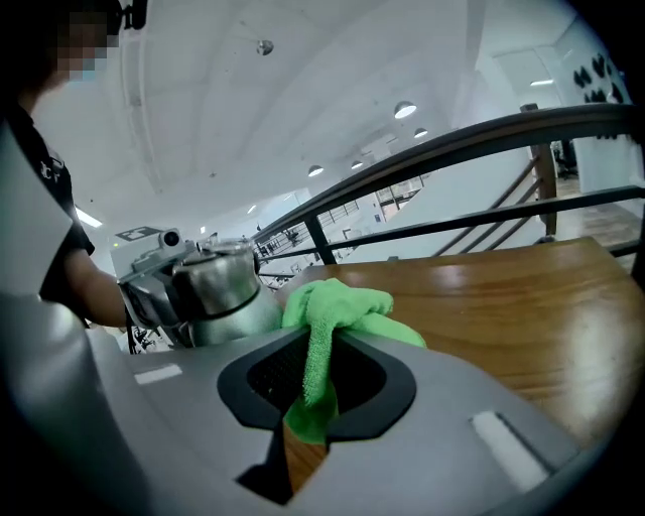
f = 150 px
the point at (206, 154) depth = 281.1 cm.
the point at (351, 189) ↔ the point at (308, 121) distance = 433.8 cm.
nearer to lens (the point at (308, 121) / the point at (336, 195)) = The point at (336, 195).
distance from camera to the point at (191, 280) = 6.8 cm.
